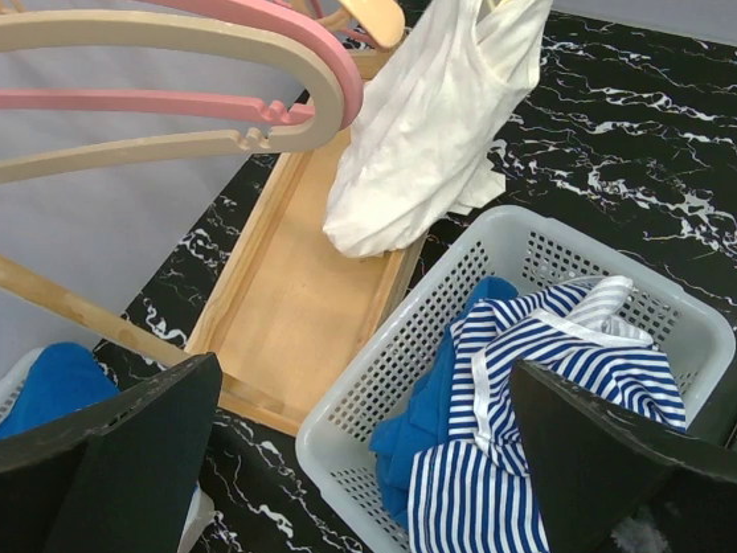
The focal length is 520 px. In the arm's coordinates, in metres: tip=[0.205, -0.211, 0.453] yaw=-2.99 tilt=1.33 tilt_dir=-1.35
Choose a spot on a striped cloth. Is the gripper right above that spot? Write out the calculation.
Striped cloth: pixel (475, 520)
Going straight down, the gripper lands at: (471, 485)
Error right in the image ≈ 0.002 m
Error up in the image ≈ -0.026 m
Image right, in the arm's axes = (cos(yaw), sin(yaw)) = (cos(-2.99), sin(-2.99)) = (-0.989, -0.151)
Image up, in the arm's axes = (-sin(yaw), cos(yaw)) = (0.151, -0.989)
Move = error right × image right + error up × image up = 0.002 × (-0.989, -0.151) + (-0.026) × (0.151, -0.989) = (-0.006, 0.025) m
Target = tip + move = (0.205, -0.211) + (-0.006, 0.025) = (0.199, -0.186) m
Distance to move = √((-0.006)² + 0.025²) = 0.026 m
Lined up (within 0.02 m)? 0.026 ≥ 0.02, so no
